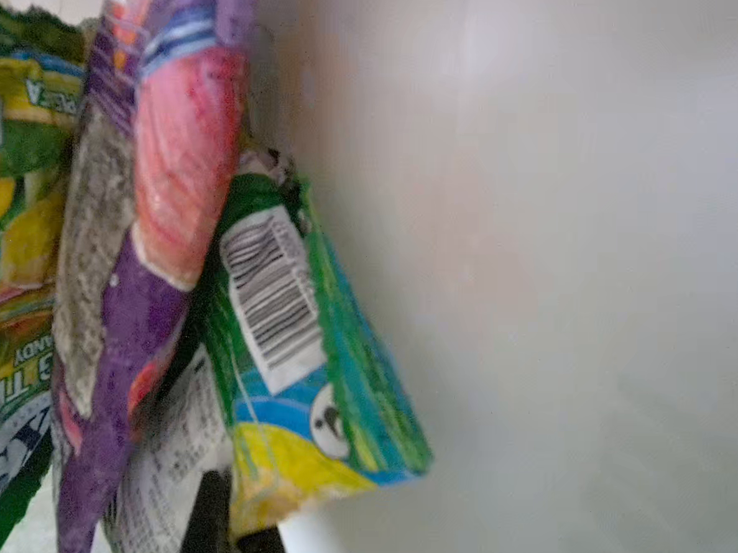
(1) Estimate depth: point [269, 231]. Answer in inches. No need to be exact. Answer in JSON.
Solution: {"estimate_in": 3}
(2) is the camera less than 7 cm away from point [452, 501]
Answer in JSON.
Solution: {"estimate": false}
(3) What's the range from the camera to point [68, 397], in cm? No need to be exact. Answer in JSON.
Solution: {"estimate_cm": 9}
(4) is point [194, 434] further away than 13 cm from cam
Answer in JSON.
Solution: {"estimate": false}
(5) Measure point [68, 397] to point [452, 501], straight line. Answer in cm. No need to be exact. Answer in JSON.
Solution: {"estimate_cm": 10}
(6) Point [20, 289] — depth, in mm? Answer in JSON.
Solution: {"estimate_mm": 90}
